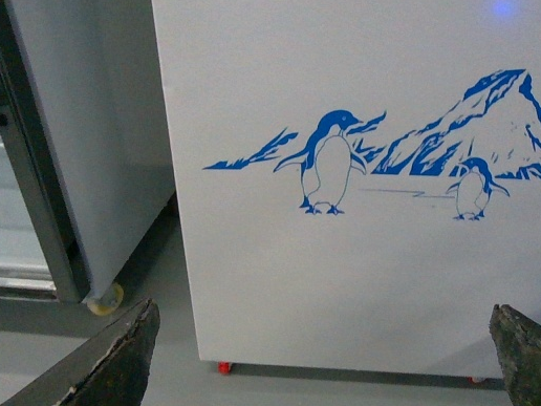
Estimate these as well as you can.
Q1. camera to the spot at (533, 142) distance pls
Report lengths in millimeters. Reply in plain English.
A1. The z-distance from the camera to the spot at (533, 142) is 434 millimetres.

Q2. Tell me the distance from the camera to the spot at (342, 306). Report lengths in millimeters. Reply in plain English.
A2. The scene depth at the spot at (342, 306) is 553 millimetres.

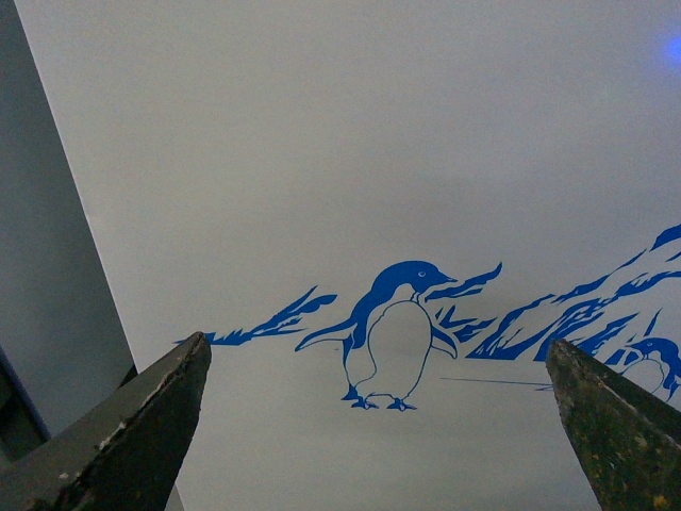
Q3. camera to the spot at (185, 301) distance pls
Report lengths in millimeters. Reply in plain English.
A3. The z-distance from the camera to the spot at (185, 301) is 270 millimetres.

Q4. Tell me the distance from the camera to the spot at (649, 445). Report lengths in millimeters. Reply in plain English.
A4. The scene depth at the spot at (649, 445) is 71 millimetres.

